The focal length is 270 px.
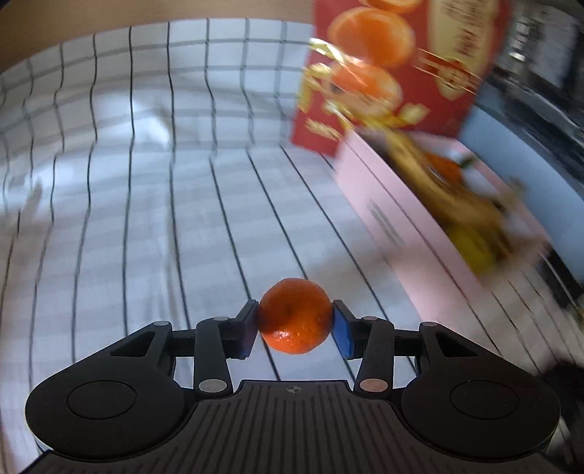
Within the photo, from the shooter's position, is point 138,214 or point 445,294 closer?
point 445,294

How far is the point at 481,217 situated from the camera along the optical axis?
0.18 m

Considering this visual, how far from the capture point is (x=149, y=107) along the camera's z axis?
23.2 centimetres

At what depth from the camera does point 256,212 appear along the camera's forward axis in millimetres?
252

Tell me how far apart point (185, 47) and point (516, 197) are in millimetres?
370

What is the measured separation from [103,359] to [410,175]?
265 millimetres

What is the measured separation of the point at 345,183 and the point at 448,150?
0.18 meters

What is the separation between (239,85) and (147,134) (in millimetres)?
137

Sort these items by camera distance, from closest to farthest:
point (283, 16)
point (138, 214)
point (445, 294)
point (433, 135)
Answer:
point (445, 294), point (138, 214), point (283, 16), point (433, 135)

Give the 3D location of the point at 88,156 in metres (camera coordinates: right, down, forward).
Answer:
(-0.210, -0.087, 0.213)

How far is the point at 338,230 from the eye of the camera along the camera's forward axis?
0.827ft

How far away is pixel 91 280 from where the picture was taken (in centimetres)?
17.5

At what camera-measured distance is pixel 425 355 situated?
72 mm

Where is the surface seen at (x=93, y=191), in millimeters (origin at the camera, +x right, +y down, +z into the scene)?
(-206, -50, 224)

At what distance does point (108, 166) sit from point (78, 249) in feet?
0.30

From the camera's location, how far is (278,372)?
159mm

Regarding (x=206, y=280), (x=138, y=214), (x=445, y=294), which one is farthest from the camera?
(x=138, y=214)

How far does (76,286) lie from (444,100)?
0.44 m

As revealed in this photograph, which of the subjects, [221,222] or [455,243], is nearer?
[455,243]

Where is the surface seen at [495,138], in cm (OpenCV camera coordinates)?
(30.5, -15.5, 30.5)

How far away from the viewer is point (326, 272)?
0.22 m

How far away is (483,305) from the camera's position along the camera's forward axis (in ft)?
0.71

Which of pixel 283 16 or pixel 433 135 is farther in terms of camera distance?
pixel 433 135
